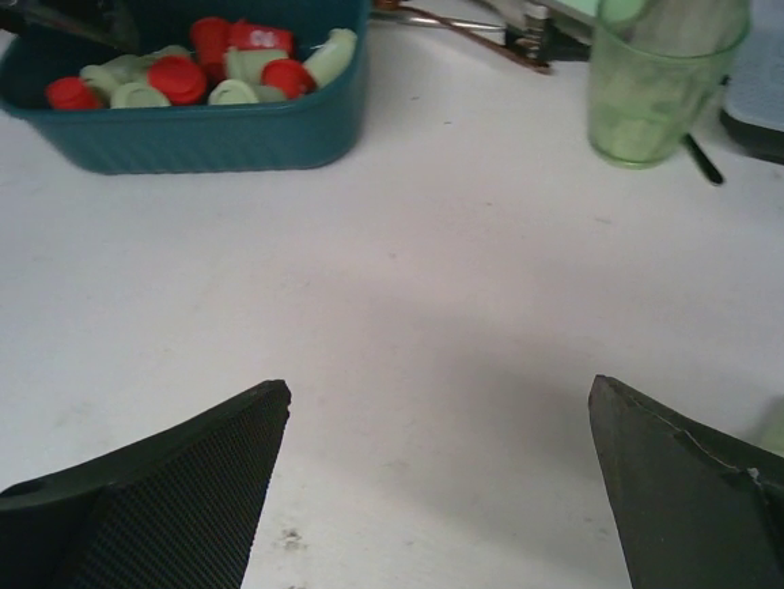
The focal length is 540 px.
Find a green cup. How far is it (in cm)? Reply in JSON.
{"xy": [654, 34], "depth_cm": 34.0}
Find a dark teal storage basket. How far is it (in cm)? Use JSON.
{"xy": [306, 132], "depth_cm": 33.6}
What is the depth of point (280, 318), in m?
0.316
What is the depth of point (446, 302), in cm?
31.6
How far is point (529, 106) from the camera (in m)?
0.394
